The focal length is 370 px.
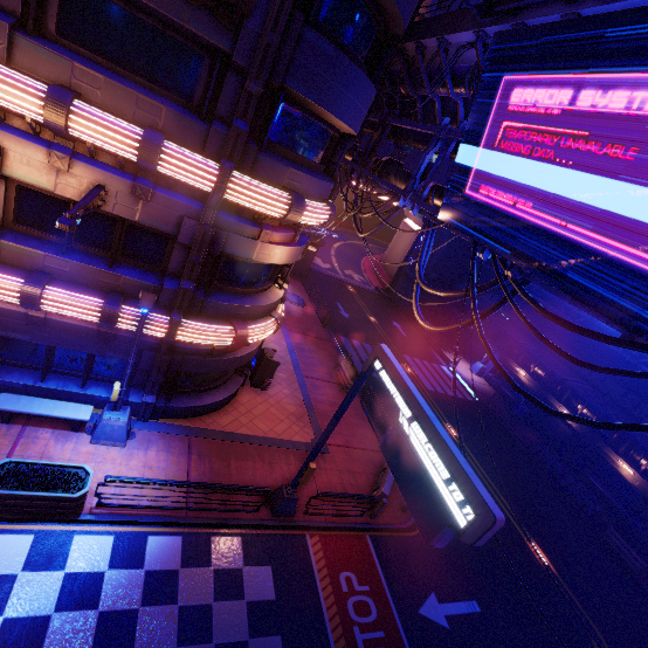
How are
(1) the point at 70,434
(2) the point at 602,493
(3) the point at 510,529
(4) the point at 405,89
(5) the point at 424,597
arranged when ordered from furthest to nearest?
(2) the point at 602,493
(3) the point at 510,529
(4) the point at 405,89
(5) the point at 424,597
(1) the point at 70,434

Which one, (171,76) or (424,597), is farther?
(424,597)

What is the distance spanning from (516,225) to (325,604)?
11.8 meters

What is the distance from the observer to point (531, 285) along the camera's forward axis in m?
32.0

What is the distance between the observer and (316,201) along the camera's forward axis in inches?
484

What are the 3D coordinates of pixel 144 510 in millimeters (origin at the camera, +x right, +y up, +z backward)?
(-5313, -5543, -10850)

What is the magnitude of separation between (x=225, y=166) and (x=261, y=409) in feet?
35.8

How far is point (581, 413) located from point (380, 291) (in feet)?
76.4

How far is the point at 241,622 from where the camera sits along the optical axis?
9675 millimetres

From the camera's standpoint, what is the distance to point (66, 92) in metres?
8.07

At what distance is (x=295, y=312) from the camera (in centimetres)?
2820

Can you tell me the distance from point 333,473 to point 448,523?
31.0ft

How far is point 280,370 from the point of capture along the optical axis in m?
20.6

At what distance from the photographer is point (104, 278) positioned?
10.9 m

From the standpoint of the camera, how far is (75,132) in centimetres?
842

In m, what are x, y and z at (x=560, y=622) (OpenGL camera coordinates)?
(9.49, -12.00, -14.56)

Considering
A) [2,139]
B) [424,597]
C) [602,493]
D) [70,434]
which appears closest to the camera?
[2,139]

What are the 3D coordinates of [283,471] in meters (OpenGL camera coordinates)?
(-1.59, -5.85, -14.51)

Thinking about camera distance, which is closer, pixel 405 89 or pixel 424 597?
pixel 424 597

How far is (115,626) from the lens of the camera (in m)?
8.48

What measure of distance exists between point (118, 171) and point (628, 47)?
1077 cm

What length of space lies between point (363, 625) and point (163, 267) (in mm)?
12571
